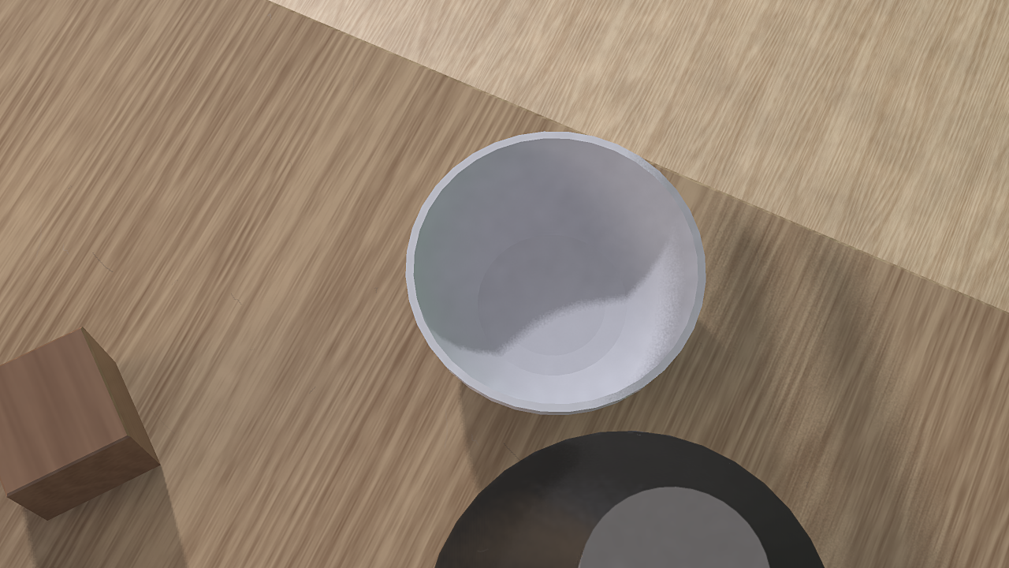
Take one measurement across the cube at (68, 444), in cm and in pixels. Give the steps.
True size ≈ 6.3 cm
Opposite edges: (25, 354), (93, 497)
Size in pixels = sqrt((93 - 25)^2 + (497 - 354)^2) = 158 px
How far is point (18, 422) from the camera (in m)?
0.491
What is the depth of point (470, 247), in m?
0.551
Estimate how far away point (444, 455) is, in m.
0.535
